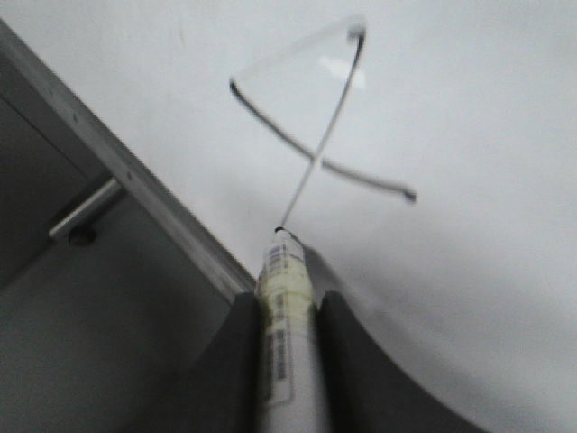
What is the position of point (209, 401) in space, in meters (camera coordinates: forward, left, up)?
(0.069, 0.013, -0.030)

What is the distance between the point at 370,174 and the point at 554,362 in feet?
0.279

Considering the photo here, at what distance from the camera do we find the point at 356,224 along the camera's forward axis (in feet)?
0.576

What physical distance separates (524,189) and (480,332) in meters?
0.051

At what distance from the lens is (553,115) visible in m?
0.127

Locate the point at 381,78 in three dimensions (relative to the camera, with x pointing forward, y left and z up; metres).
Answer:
(0.158, -0.032, 0.046)

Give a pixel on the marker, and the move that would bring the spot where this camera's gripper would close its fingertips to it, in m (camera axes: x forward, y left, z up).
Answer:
[287,362], offset (-0.034, 0.002, 0.003)

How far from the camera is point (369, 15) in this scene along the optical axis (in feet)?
0.513

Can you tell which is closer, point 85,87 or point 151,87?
point 151,87

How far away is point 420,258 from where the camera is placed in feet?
0.529

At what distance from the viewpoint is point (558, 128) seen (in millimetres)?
126

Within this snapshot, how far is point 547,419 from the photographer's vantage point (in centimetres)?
14.2

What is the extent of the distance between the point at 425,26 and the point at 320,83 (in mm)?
45

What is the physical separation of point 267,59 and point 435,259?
0.106 meters

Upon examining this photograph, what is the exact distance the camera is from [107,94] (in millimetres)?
262

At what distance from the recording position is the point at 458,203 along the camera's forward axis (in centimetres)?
14.9

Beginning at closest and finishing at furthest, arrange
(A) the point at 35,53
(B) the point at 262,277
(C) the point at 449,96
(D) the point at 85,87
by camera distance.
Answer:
(B) the point at 262,277 → (C) the point at 449,96 → (D) the point at 85,87 → (A) the point at 35,53

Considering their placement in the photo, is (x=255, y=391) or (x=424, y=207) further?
(x=424, y=207)
